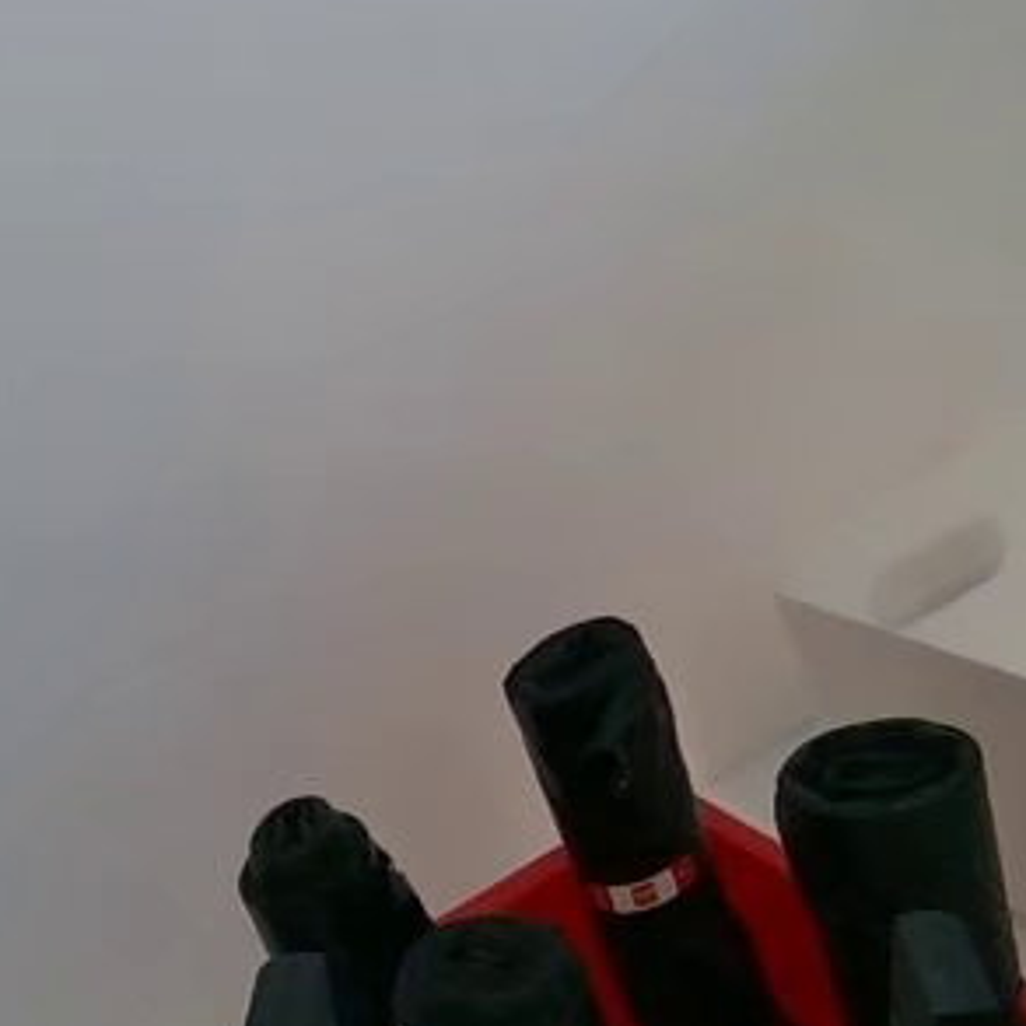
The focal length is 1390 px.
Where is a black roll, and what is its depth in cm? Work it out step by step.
Position in the image: (586, 695)
Endpoints: (584, 881), (702, 836)
Size in the image = √((702 - 584)² + (881 - 836)²) = 126 px
Actual size ≈ 3.8 cm
Depth = focal length × actual size / size in the image = 1390 × 3.8 / 126 = 41.9 cm
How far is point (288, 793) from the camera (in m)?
0.535
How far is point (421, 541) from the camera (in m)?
0.545
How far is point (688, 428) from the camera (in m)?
0.595
